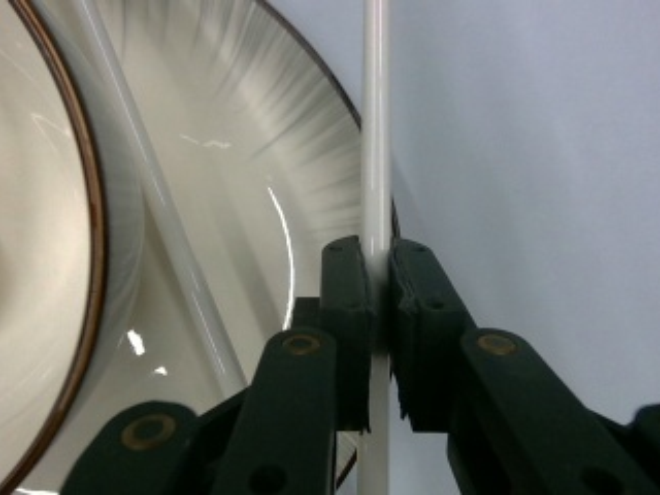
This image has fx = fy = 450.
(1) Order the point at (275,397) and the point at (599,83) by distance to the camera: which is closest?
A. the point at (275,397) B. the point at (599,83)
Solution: A. the point at (275,397)
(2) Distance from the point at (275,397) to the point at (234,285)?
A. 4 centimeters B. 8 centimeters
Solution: B. 8 centimeters
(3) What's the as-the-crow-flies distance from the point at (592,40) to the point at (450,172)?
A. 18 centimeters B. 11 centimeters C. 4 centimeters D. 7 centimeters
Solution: D. 7 centimeters
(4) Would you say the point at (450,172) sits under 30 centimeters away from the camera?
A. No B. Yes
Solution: B. Yes
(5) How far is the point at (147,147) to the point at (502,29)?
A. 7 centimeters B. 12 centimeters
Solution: B. 12 centimeters
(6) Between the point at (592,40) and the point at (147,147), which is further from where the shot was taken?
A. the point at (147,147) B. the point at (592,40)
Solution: B. the point at (592,40)
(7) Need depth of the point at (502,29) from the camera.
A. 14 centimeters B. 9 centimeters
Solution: A. 14 centimeters
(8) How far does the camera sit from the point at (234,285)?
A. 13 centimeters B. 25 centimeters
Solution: A. 13 centimeters
